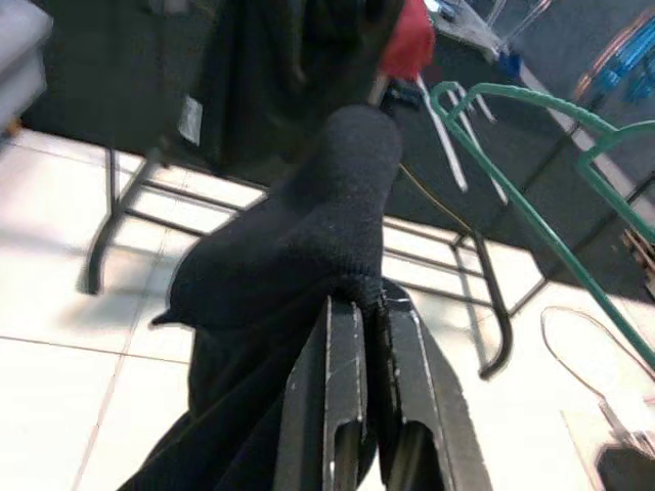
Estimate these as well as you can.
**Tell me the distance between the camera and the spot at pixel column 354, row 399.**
0.064 m

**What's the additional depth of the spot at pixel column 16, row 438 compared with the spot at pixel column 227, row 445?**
0.650 m

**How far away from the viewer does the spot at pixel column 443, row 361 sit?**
0.074 m

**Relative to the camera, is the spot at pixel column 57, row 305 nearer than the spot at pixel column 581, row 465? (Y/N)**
Y

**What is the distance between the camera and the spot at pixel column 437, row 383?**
0.069 m

